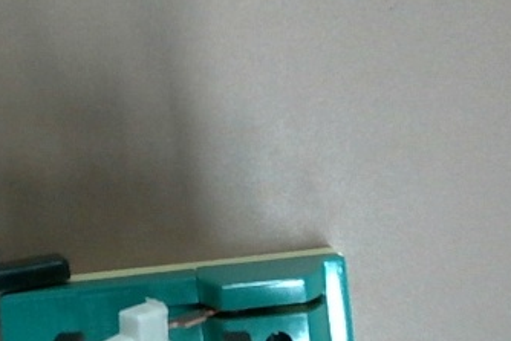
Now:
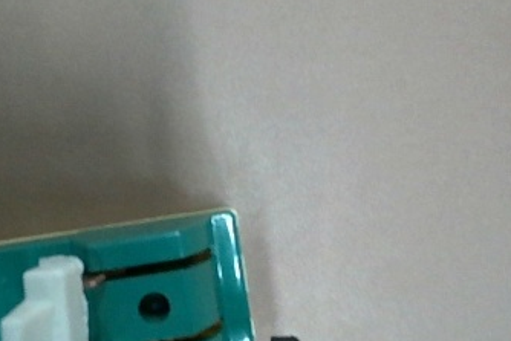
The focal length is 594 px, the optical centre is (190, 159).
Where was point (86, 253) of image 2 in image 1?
[215, 291]
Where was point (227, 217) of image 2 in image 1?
[336, 264]
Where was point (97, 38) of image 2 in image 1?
[213, 85]
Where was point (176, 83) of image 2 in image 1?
[285, 129]
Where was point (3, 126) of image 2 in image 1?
[124, 163]
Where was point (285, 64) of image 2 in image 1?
[387, 116]
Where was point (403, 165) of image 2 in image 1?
[495, 215]
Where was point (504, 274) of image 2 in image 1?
out of view
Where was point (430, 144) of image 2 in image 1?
out of view
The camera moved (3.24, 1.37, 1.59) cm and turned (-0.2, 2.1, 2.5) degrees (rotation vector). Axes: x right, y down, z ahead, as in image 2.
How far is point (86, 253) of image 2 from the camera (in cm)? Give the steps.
Match in image 1: (215, 291)
Lens distortion: small
Without the rotation = (215, 291) rotated by (0.2, -2.1, -2.5) degrees = (199, 288)
Parallax in x = 199 - 86 = 113 px
Pixels from centre = 199 - 190 = 9 px
Depth = (focal length * move right - pixels from centre * move ahead) / parallax = (594 * 3.24 - 9 * 1.59) / 113 = (1924.56 - 14.31) / 113 = 1910.25 / 113 = 16.9 cm
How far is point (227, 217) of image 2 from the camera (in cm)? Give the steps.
Match in image 1: (336, 264)
Lens distortion: small
Without the rotation = (336, 264) rotated by (0.2, -2.1, -2.5) degrees = (317, 255)
Parallax in x = 317 - 227 = 90 px
Pixels from centre = 317 - 190 = 127 px
Depth = (focal length * move right - pixels from centre * move ahead) / parallax = (594 * 3.24 - 127 * 1.59) / 90 = (1924.56 - 201.93) / 90 = 1722.63 / 90 = 19.1 cm
